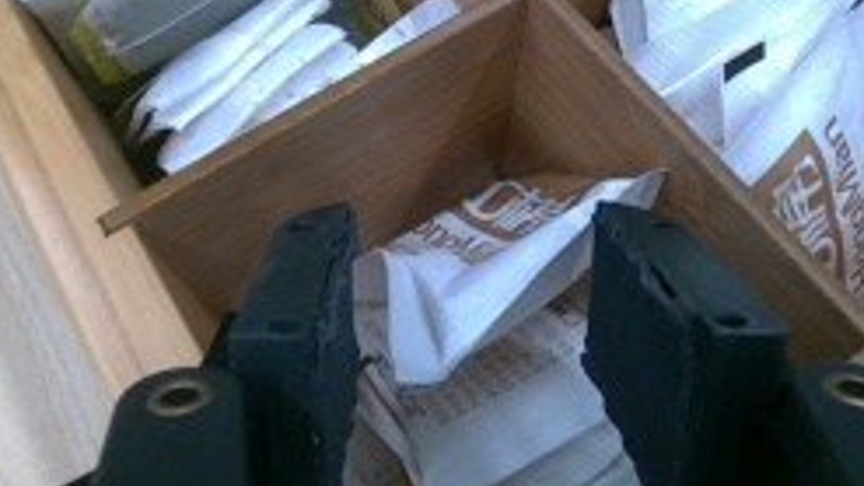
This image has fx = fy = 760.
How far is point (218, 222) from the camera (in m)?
0.115
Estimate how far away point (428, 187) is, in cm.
14.6
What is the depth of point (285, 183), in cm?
11.8
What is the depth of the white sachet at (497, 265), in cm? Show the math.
Physical span ≈ 4.5 cm
Endpoints: (390, 324), (660, 177)
Span in pixels = √((660 − 390)² + (324 − 177)²) = 307 px
Depth = focal length × physical span ÷ span in pixels = 760 × 4.5 ÷ 307 = 11.1 cm
